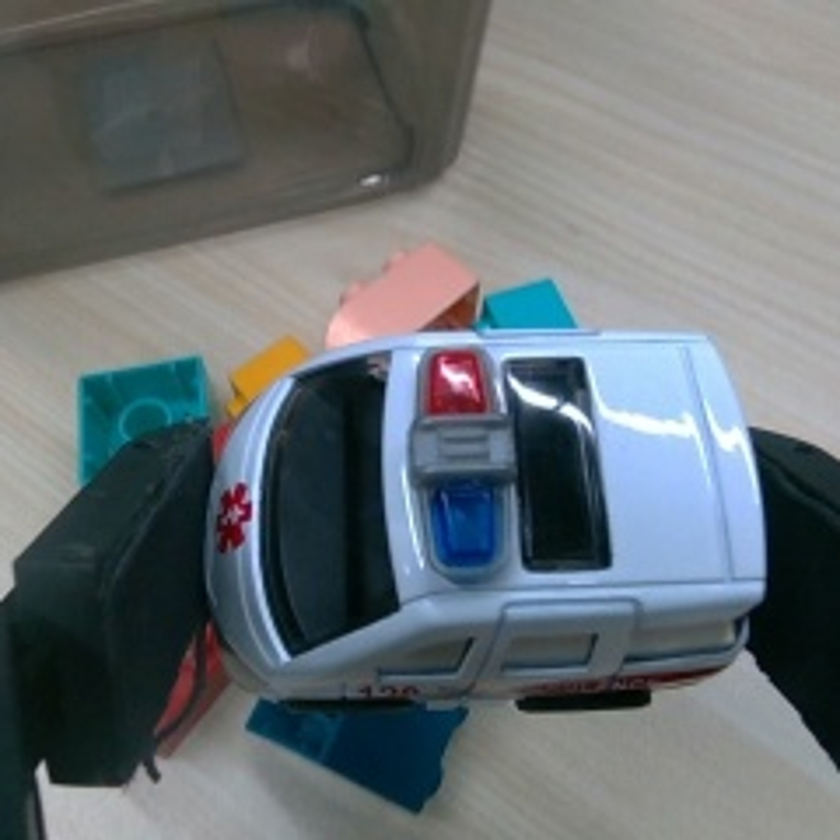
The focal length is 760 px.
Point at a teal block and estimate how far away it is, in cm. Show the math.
Pixel: (145, 397)
Edges: (77, 429), (208, 405)
Span in the image = sqrt((208 - 77)^2 + (429 - 405)^2) = 133 px
Real span: about 3.2 cm
Depth = focal length * real span / span in the image = 760 * 3.2 / 133 = 18.3 cm
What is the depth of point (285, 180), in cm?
23.1
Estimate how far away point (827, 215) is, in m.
0.250
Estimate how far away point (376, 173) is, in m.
0.241
